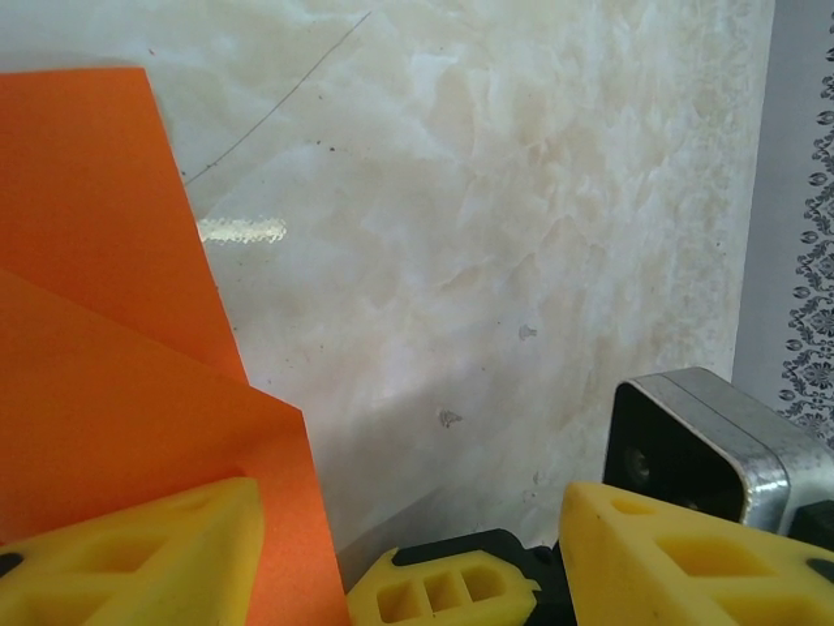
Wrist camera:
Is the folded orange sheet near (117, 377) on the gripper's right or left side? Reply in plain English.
Left, no doubt.
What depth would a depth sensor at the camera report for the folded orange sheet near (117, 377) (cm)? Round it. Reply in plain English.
I'd say 8 centimetres.
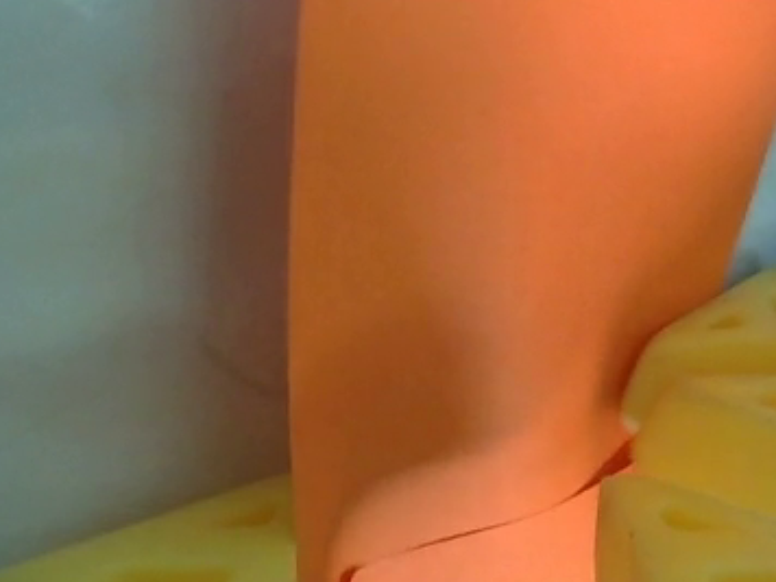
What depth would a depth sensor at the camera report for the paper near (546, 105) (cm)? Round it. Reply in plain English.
I'd say 10 centimetres.
